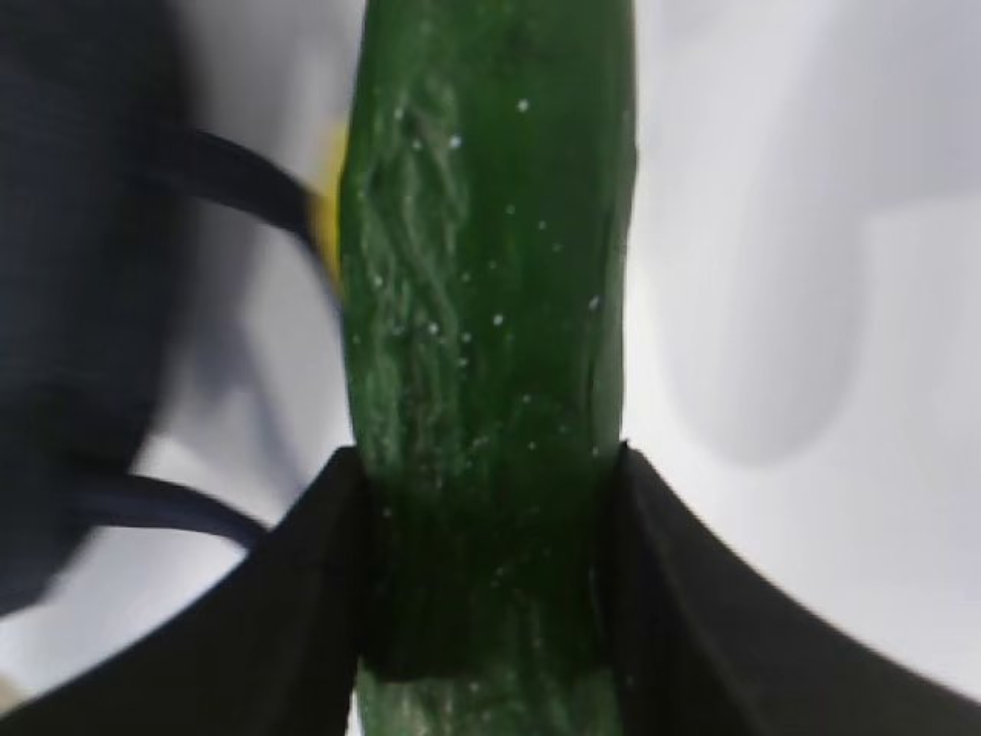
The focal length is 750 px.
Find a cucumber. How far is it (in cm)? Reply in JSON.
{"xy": [485, 198], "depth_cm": 9.0}
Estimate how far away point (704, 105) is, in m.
0.18
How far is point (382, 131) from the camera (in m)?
0.09
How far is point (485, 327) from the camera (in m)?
0.09
